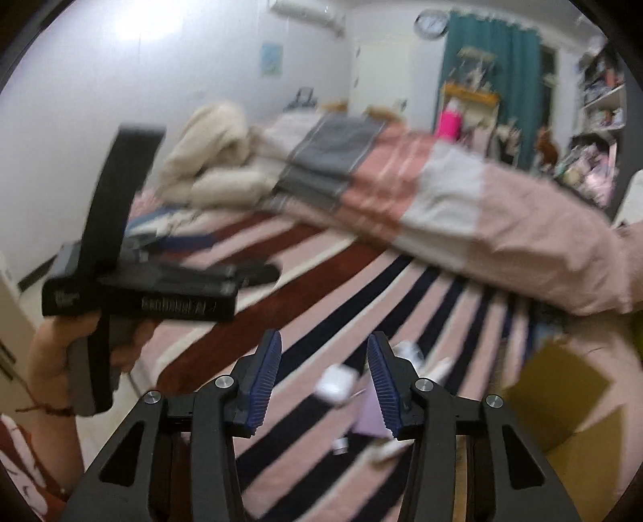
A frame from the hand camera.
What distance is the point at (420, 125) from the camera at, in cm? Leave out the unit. 243.3
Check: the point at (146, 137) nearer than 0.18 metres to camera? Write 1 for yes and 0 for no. 1
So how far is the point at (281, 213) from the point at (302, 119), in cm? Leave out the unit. 33.0
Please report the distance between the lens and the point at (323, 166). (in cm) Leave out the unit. 59.6
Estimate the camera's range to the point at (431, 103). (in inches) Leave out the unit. 86.4
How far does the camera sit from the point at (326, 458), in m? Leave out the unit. 0.219
